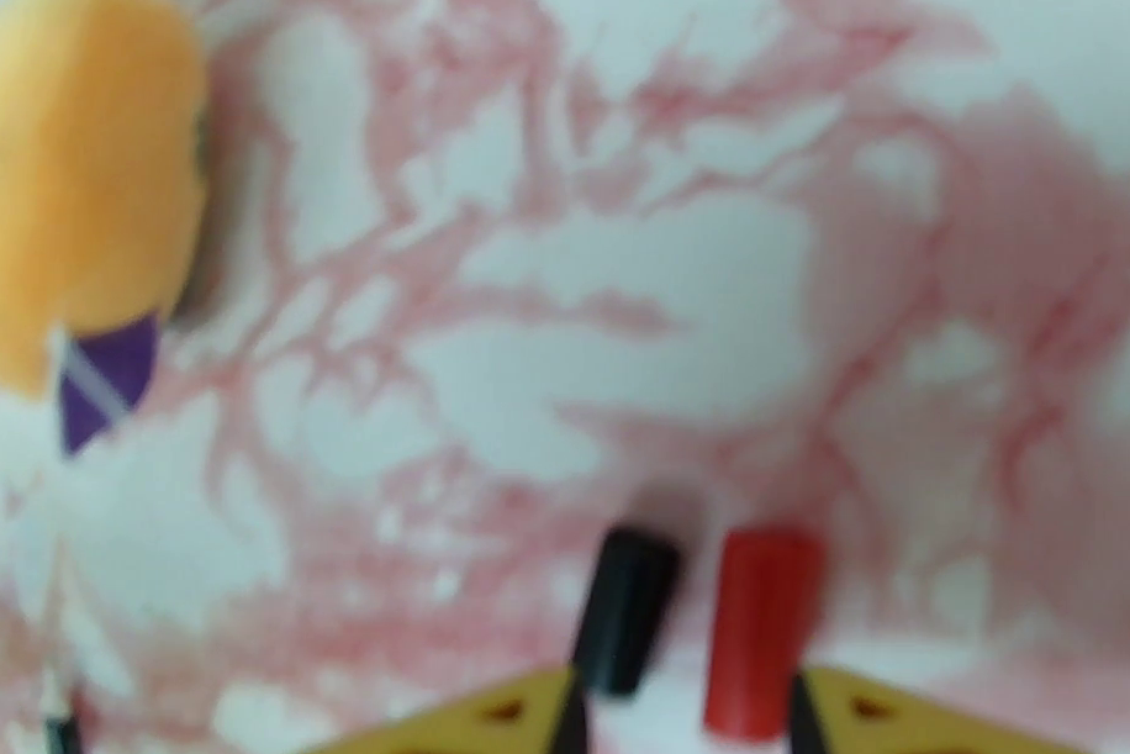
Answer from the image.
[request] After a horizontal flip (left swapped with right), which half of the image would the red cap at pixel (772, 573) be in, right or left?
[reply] Left.
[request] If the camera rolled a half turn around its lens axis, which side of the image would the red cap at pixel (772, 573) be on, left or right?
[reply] Left.
